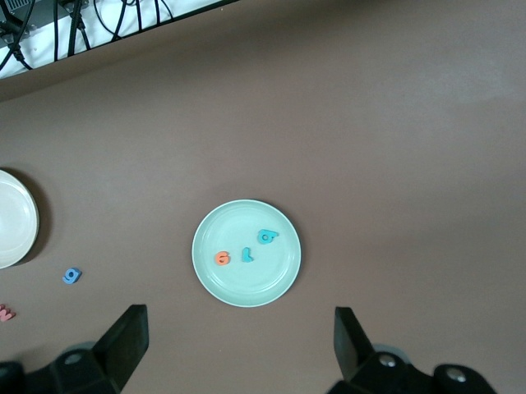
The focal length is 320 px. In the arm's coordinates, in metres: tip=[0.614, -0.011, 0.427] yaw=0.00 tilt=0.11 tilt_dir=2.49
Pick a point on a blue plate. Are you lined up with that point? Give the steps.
Blue plate: at (249, 230)
Going straight down, the gripper lands at: (277, 220)
Offset right in the picture ≈ -0.053 m
Offset up in the picture ≈ -0.020 m
Picture right, in the arm's axes = (cos(yaw), sin(yaw)) = (cos(0.00), sin(0.00)) = (1.000, 0.000)
Picture up, in the arm's axes = (-sin(yaw), cos(yaw)) = (0.000, 1.000)
Move = offset right * picture right + offset up * picture up = -0.053 * (1.000, 0.000) + (-0.020) * (0.000, 1.000) = (-0.053, -0.020) m
New position = tip + move = (0.614, -0.011) + (-0.053, -0.020) = (0.561, -0.031) m
Distance to move = sqrt((-0.053)^2 + (-0.020)^2) = 0.057 m
Lined up (within 0.02 m)? 0.057 >= 0.02, so no
